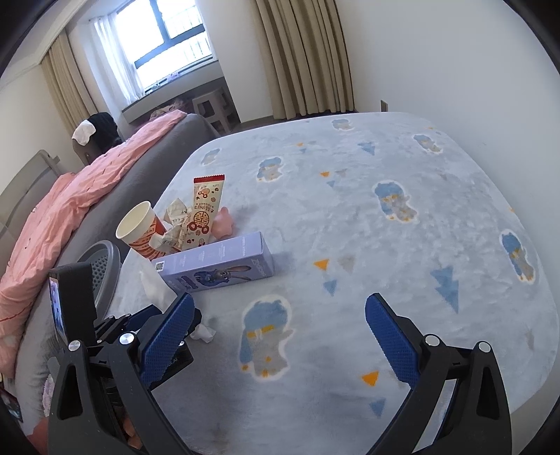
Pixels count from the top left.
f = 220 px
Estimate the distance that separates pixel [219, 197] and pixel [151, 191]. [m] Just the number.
0.553
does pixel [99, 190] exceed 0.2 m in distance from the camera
Yes.
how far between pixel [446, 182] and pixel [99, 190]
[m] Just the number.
0.896
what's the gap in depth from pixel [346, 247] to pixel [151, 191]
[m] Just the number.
0.424
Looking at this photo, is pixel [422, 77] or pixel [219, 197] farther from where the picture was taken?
pixel [422, 77]
